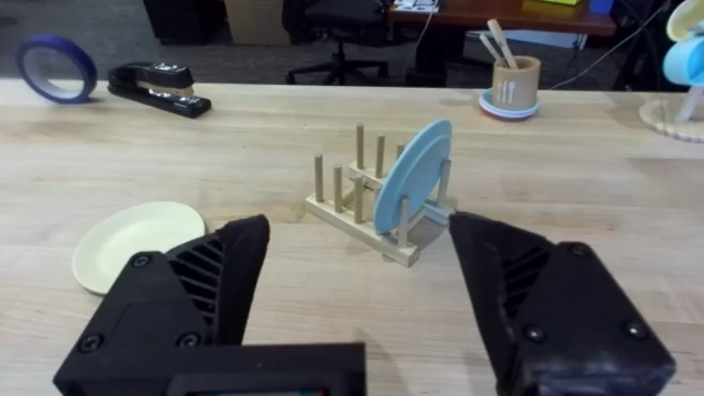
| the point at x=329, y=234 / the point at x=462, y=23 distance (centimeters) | 111.9 |
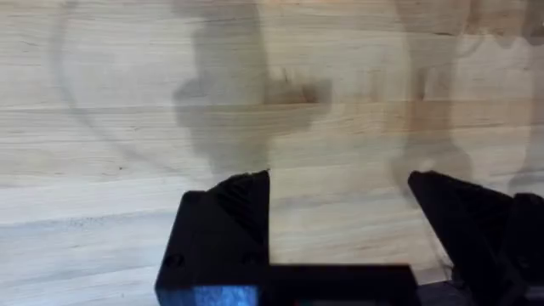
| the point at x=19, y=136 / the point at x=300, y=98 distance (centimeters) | 32.7 |
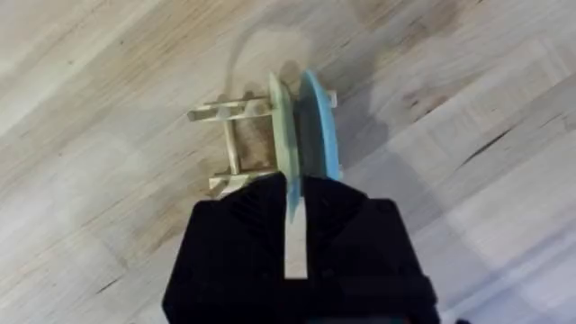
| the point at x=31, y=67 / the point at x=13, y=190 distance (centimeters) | 12.9 |
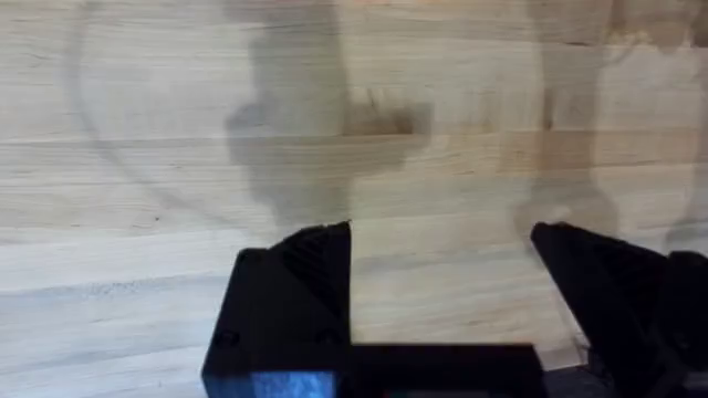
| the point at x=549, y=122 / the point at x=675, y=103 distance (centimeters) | 17.0 |
